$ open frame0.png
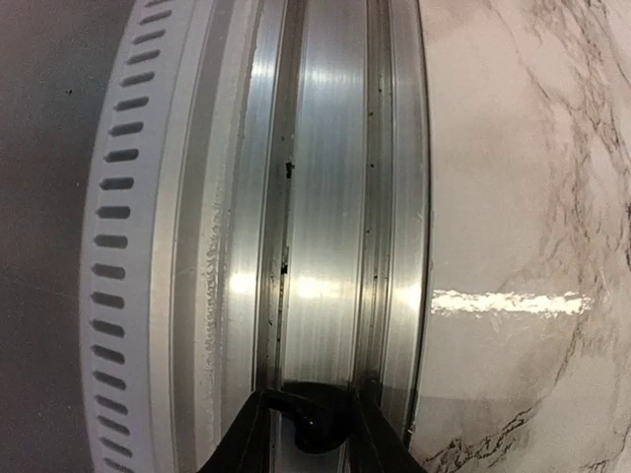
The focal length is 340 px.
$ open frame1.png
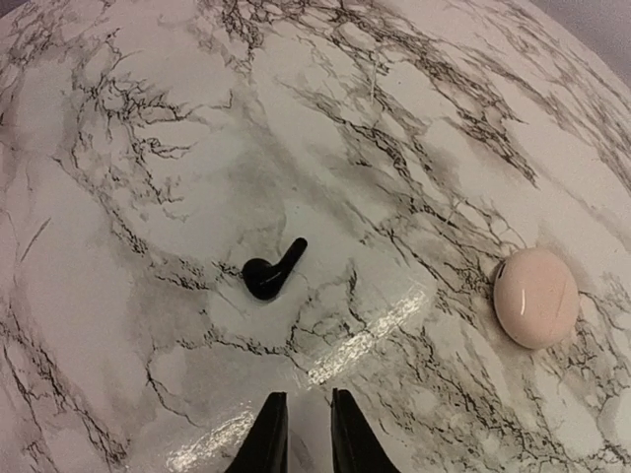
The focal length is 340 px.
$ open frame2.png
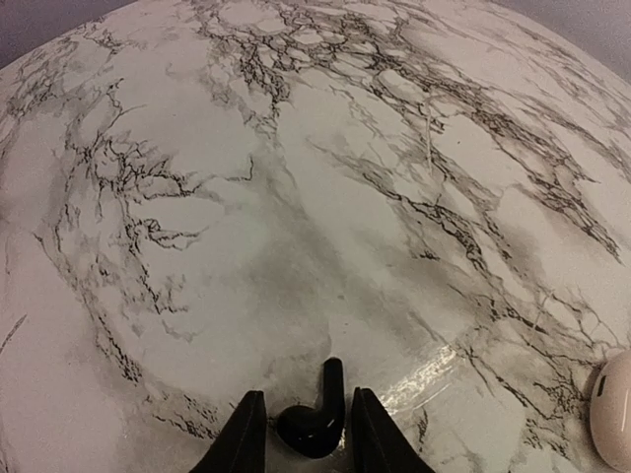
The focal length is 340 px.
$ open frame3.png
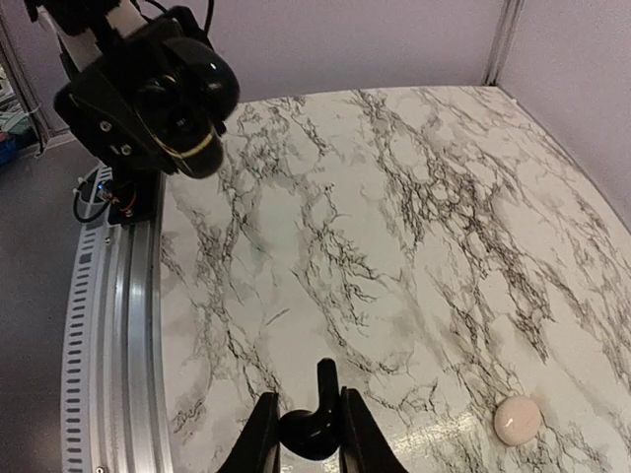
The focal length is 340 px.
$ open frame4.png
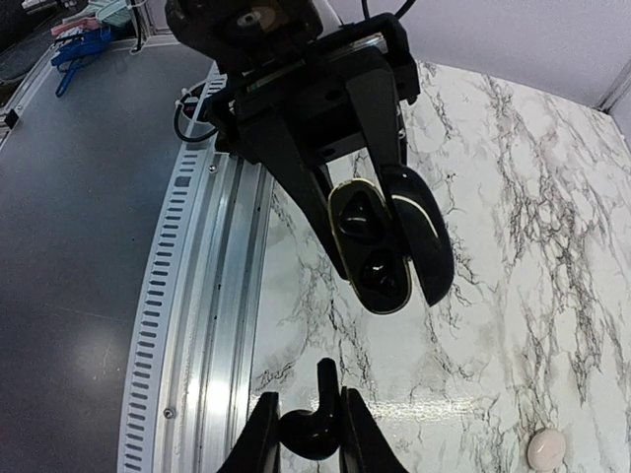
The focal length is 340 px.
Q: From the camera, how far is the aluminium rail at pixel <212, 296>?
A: I'd estimate 32.7 centimetres.
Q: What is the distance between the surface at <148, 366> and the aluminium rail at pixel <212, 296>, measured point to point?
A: Just about 9.8 centimetres.
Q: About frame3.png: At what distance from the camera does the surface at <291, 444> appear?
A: Estimated at 8.2 centimetres.
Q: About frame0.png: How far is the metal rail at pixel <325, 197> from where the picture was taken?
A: About 9.7 centimetres.
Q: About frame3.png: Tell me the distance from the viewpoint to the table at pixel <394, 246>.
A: Its depth is about 38.2 centimetres.
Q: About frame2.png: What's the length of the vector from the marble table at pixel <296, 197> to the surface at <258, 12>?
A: Just about 23.6 centimetres.
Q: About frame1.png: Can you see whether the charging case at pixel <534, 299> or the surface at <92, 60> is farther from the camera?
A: Farther: the surface at <92, 60>
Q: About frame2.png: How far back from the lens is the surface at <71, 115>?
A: Roughly 18.9 centimetres.
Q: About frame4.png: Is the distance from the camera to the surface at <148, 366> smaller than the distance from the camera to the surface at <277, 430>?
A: no
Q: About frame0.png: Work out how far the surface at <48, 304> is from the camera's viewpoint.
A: I'd say 12.0 centimetres.
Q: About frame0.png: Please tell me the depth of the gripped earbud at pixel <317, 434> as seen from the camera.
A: Roughly 8.2 centimetres from the viewpoint.
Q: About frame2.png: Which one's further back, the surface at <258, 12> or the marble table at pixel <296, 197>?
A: That would be the surface at <258, 12>.
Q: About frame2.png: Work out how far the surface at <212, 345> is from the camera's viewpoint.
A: I'd estimate 10.8 centimetres.
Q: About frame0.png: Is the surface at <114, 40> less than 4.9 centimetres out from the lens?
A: no
